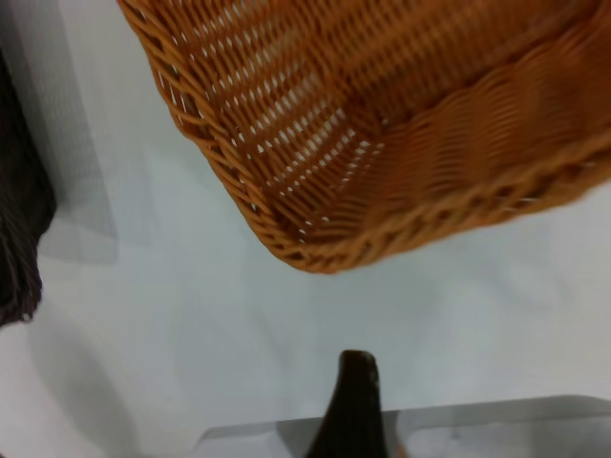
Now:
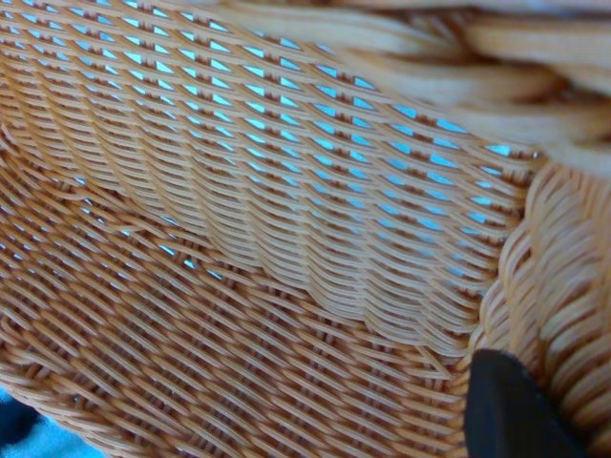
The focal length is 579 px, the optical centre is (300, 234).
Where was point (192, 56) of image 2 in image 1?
out of view
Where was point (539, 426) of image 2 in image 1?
on the gripper
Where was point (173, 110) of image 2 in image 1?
out of view
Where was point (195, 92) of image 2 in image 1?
out of view
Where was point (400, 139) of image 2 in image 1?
out of view
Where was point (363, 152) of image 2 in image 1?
out of view
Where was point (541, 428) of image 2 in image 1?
on the gripper
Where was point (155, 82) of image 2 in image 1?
out of view
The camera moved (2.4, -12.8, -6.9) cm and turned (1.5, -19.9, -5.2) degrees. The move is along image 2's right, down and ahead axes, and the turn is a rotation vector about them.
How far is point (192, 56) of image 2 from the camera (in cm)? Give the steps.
Same point in image 1: out of view, so can't triangulate
Depth by eye ~ 21.4 cm
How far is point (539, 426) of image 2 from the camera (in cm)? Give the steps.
Same point in image 1: it moves with the camera, so can't triangulate
Depth by eye ~ 9.3 cm
